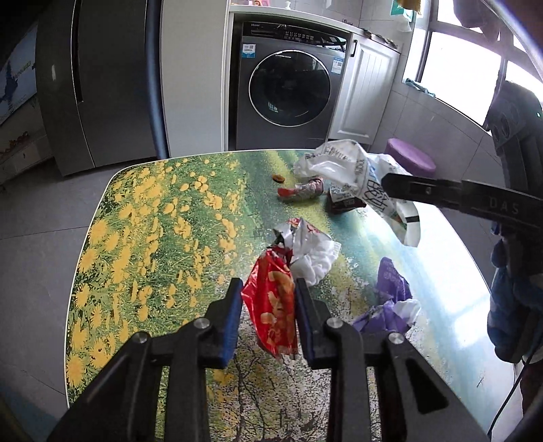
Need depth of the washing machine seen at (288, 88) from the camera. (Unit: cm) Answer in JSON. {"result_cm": 96.2}
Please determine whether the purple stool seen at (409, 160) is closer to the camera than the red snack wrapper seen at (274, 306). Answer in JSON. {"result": false}
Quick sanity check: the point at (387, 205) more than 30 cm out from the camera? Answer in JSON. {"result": false}
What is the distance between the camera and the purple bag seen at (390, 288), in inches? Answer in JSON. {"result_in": 6.6}
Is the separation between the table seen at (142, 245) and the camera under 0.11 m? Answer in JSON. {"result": false}
